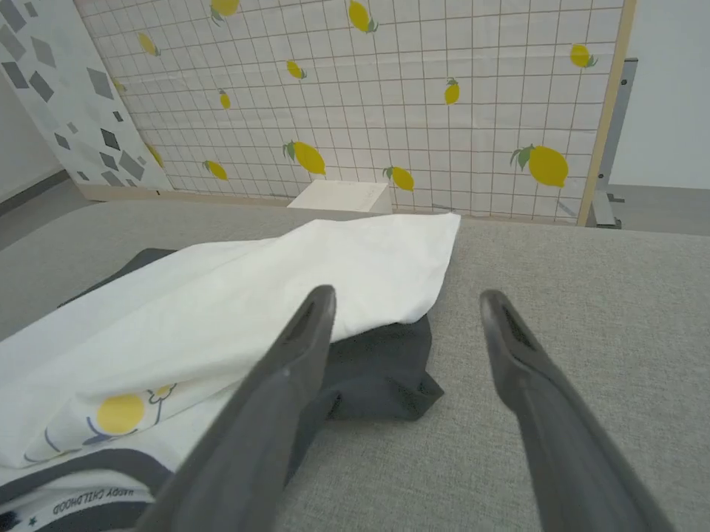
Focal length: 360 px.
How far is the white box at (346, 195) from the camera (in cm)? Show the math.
Physical size ≈ 23.9 cm
Edges: (300, 193), (389, 198)
Apparent size = √((389 − 300)² + (198 − 193)²) = 89 px
Depth = focal length × physical size / apparent size = 360 × 23.9 / 89 = 96.7 cm
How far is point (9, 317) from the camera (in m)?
0.324
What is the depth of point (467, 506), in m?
0.171
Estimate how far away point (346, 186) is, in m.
0.963
